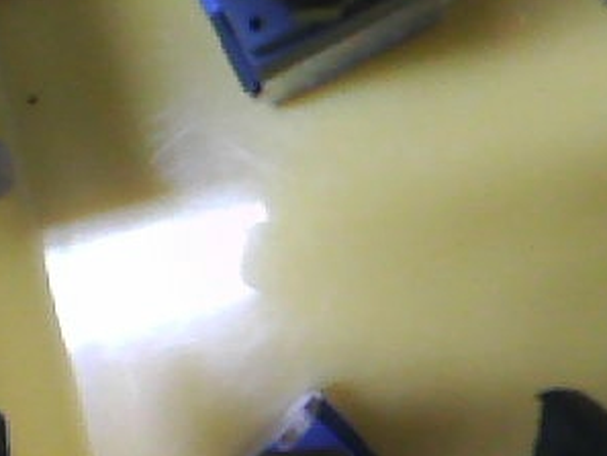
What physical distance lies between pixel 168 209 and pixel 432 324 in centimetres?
4.9

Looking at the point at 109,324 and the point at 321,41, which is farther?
the point at 109,324

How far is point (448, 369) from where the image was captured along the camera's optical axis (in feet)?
0.561

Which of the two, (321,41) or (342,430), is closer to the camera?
(321,41)

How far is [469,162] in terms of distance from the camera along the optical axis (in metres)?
0.172

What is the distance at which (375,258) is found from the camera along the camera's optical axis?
172mm

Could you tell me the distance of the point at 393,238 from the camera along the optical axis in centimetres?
17.2

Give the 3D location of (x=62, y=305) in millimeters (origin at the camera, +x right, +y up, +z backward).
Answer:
(-42, -14, -175)

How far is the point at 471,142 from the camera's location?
17.2 cm

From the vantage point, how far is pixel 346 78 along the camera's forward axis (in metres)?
0.173

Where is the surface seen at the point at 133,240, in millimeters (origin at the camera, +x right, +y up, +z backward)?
(-30, -2, -175)

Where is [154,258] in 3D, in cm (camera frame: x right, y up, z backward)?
(-2.6, -0.5, -17.5)

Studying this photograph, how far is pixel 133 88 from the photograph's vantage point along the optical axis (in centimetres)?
17.6

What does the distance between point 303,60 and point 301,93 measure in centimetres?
2.2

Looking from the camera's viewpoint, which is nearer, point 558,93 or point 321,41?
point 321,41

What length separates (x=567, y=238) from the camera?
0.559 ft

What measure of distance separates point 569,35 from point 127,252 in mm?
84

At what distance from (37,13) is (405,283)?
8.1cm

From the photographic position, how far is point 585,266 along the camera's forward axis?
17.0 centimetres

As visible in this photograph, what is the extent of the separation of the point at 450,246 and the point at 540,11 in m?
0.043

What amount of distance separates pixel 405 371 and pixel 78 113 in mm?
72
